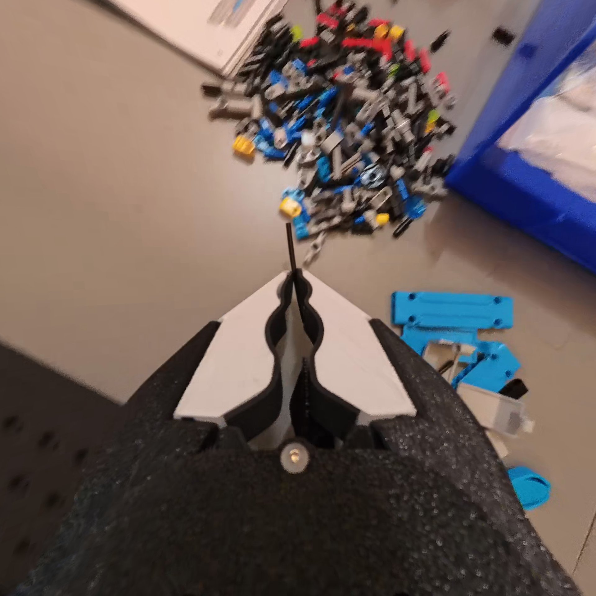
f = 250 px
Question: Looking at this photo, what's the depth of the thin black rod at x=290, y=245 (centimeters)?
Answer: Approx. 16.6 centimeters

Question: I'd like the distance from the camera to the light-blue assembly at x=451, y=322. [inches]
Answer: Approx. 7.0 inches

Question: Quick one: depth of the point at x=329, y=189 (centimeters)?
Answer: Approx. 18.0 centimeters

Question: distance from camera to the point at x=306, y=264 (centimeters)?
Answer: Approx. 18.1 centimeters

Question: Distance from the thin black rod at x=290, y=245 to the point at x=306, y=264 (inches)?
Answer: Approx. 0.8 inches

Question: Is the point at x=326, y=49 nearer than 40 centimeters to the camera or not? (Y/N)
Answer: Y

